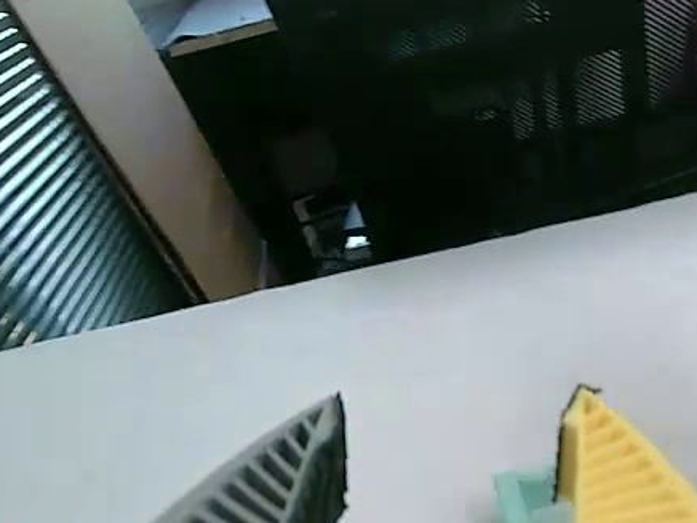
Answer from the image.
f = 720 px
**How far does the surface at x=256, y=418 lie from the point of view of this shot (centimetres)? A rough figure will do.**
around 42 centimetres

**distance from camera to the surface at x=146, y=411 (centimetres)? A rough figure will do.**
around 46 centimetres

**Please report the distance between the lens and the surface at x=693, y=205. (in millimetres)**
around 464 millimetres

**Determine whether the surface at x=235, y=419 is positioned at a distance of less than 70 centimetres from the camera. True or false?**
true

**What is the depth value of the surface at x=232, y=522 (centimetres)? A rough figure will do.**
around 10 centimetres

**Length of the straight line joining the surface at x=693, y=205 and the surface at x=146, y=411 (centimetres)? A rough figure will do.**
around 37 centimetres

